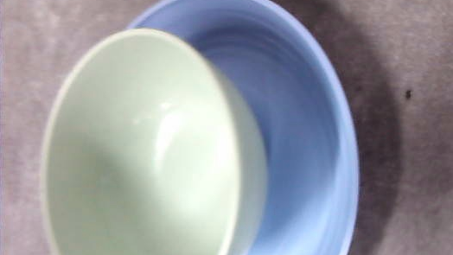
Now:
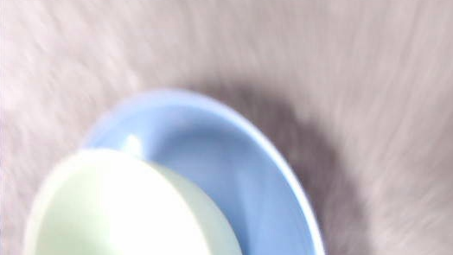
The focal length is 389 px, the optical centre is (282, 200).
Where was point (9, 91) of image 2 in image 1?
out of view
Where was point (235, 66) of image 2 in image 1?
out of view
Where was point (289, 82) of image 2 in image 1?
out of view
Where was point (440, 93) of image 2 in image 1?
out of view
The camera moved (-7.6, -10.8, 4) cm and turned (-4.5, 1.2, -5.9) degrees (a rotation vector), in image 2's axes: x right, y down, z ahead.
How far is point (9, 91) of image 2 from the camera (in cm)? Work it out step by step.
Same point in image 1: out of view, so can't triangulate
Depth ≈ 32.3 cm
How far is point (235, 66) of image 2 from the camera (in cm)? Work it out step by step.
Same point in image 1: out of view, so can't triangulate
Depth ≈ 21.1 cm
